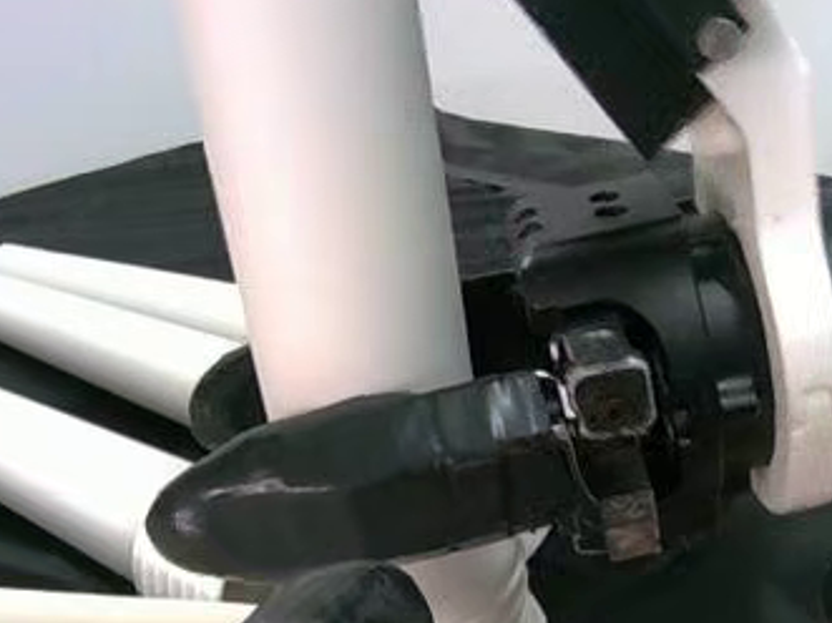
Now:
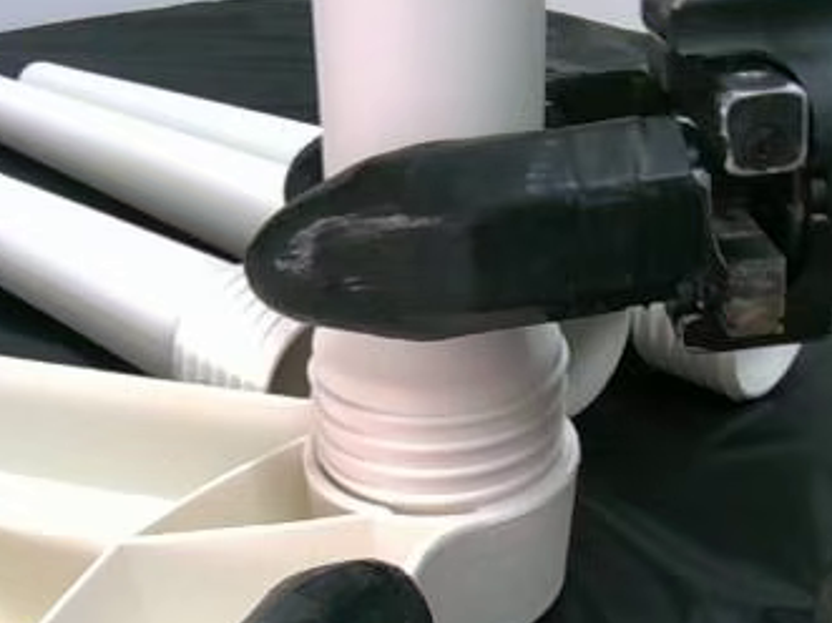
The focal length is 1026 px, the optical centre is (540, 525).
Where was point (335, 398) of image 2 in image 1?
hidden
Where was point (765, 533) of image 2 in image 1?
out of view
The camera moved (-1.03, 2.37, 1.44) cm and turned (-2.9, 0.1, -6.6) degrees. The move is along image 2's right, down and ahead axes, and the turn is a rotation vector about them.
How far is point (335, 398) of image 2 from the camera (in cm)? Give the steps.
Match in image 1: hidden, so can't triangulate
Depth: about 17.7 cm
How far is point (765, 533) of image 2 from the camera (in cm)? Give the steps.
Match in image 1: out of view, so can't triangulate
Depth: about 24.7 cm
